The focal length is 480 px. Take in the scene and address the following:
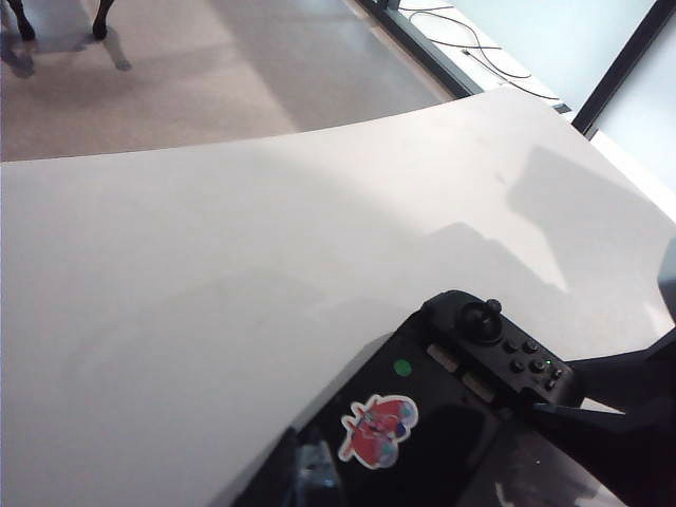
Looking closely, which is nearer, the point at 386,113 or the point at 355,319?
the point at 355,319

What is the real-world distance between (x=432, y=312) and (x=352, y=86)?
5.417ft

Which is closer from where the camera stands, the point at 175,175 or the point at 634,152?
the point at 175,175

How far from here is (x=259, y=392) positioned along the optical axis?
0.28m

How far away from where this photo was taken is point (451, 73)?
1931 mm

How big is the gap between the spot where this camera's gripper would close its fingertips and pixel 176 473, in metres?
0.18

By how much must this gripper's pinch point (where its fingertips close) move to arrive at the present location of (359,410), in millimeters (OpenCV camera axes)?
(16, 46, 164)

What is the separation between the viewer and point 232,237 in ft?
1.12

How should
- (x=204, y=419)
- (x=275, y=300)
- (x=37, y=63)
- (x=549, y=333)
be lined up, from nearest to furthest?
(x=204, y=419) < (x=275, y=300) < (x=549, y=333) < (x=37, y=63)

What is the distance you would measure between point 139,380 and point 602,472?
0.805 feet

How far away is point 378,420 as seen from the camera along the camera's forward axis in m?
0.26

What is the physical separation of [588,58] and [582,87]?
83 mm

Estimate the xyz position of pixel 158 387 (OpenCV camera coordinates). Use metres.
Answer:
(-0.103, 0.073, 0.265)

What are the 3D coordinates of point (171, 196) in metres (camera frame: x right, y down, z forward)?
(-0.128, -0.042, 0.350)

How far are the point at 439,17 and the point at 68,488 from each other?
246.5cm

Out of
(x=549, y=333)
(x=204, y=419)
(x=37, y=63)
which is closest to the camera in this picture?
(x=204, y=419)

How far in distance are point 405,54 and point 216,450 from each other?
2.08m

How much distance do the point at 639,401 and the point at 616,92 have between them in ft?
4.46

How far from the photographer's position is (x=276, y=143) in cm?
41.4

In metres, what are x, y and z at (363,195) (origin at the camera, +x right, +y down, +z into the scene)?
(0.014, -0.049, 0.400)

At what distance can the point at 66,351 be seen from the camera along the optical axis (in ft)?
0.87

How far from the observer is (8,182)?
1.060 ft

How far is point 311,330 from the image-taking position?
31.0 centimetres

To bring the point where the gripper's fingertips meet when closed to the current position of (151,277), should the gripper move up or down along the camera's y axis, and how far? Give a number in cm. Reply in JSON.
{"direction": "up", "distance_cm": 2.4}

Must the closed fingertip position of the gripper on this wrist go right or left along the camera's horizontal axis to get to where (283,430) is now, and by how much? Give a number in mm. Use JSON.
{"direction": "left", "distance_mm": 26}

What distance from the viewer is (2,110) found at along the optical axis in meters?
1.32

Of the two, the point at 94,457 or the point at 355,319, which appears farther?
the point at 355,319
